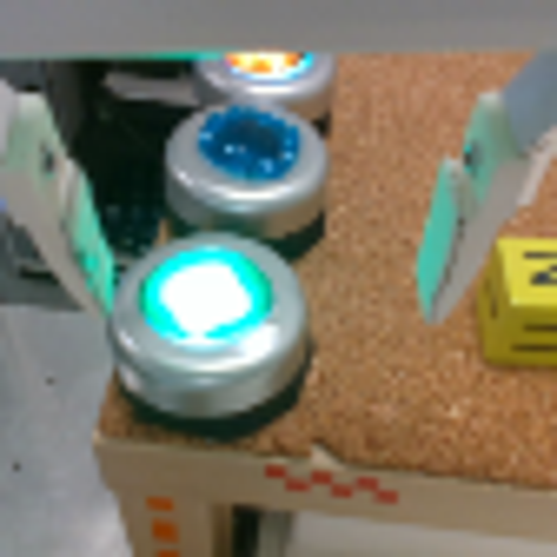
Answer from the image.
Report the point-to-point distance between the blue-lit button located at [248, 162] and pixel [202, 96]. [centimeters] Roughly 7.9 centimeters
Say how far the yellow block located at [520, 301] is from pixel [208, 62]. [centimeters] Roughly 18.4 centimeters
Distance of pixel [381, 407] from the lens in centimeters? Roughly 25.0 centimeters
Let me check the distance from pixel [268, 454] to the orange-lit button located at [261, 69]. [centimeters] Roughly 18.1 centimeters
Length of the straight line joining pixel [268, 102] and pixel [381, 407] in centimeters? Roughly 15.0 centimeters
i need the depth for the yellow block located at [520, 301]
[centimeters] Roughly 24.2 centimeters
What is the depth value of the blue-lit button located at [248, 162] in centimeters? Roughly 27.4 centimeters
